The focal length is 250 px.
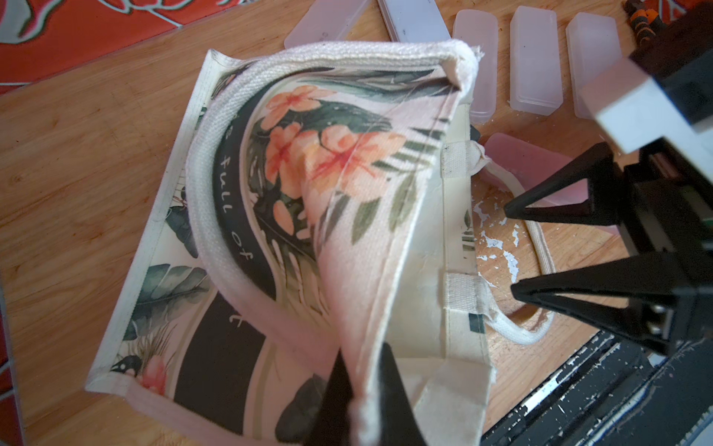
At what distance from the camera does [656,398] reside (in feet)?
0.928

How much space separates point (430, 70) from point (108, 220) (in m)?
0.433

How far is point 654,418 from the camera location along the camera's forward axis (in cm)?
27.7

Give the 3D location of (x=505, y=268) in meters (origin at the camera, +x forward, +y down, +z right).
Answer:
(0.326, 0.064, 0.188)

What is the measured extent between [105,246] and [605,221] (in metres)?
0.546

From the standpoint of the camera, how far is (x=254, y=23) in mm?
452

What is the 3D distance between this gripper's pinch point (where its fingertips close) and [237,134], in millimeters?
143

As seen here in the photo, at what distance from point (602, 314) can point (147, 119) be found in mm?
571

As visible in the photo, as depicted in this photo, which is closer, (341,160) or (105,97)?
(341,160)

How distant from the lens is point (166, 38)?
1.430ft

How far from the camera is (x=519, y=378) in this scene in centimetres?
28.8

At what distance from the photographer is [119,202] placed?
341 mm

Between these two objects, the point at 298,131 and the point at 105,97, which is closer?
the point at 298,131

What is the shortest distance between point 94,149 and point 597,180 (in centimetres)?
60.5

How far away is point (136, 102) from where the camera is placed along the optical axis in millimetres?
393

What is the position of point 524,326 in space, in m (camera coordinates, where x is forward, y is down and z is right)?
(0.303, 0.126, 0.198)

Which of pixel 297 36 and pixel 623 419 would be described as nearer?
pixel 623 419

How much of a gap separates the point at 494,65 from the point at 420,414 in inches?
18.65

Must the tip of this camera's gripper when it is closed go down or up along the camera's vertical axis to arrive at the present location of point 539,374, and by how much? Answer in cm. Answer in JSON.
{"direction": "down", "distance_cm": 12.2}

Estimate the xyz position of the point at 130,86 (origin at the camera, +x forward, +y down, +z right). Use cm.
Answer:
(40.2, -19.5, -37.2)

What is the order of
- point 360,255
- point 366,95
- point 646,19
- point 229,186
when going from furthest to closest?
point 646,19 → point 229,186 → point 366,95 → point 360,255

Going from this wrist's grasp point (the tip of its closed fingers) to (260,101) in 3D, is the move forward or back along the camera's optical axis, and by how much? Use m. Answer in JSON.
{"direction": "forward", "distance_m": 0.062}

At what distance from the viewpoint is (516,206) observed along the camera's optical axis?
0.230 metres

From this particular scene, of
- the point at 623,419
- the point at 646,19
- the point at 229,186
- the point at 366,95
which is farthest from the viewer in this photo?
the point at 646,19

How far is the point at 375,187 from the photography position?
0.094 meters

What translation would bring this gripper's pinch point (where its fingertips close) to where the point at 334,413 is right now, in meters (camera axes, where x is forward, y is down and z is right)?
(-0.030, -0.002, -0.007)

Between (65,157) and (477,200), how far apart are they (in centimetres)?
59.3
